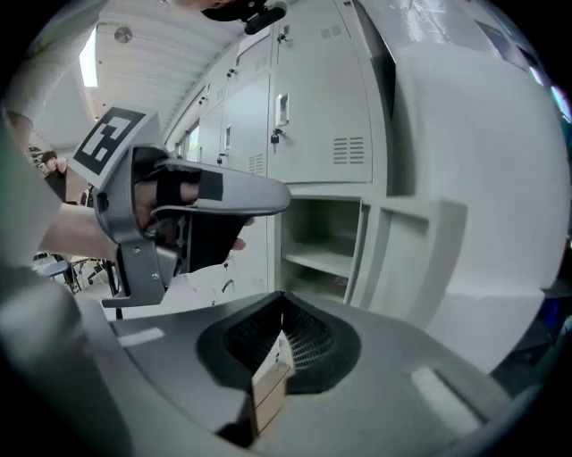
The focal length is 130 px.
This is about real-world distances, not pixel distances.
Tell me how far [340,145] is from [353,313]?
0.321 m

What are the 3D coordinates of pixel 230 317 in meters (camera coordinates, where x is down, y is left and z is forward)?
(0.050, 0.029, 0.062)

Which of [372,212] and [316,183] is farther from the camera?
[316,183]

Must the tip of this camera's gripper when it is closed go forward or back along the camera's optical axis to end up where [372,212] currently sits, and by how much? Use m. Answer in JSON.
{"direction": "forward", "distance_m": 0.152}

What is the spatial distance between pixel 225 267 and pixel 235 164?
1.619 ft

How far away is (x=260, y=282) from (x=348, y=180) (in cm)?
47.0

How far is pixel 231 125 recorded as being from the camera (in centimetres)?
46.3

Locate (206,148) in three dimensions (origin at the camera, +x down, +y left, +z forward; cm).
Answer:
(-41.0, 41.4, 59.8)

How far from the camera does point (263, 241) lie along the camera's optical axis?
18.25 inches

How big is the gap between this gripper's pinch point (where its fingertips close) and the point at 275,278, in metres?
0.391

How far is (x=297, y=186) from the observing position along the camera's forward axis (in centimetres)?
35.3

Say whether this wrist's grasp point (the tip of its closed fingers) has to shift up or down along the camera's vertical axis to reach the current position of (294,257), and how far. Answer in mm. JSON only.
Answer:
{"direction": "down", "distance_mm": 52}

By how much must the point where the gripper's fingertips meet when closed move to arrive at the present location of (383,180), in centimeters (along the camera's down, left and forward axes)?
(-14.7, -21.3, 12.8)

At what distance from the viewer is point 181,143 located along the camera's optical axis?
2.633 m

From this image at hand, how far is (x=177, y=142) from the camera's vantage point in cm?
273.2

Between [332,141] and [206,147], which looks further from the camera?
[206,147]

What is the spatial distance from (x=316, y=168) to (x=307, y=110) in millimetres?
164

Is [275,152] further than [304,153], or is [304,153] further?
[275,152]

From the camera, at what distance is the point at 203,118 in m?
0.591

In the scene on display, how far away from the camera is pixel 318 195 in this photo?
32.7cm

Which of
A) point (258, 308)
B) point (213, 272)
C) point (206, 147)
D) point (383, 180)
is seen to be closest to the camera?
point (258, 308)

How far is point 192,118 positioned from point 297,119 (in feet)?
9.962

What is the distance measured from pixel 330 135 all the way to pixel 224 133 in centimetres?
46.8

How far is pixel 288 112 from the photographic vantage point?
312 millimetres

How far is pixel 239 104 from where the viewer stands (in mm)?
421

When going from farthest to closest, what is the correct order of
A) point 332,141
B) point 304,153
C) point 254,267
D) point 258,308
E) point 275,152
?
point 254,267 → point 275,152 → point 304,153 → point 332,141 → point 258,308

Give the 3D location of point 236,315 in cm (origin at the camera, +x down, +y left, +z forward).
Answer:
(5.0, 2.7, 6.4)
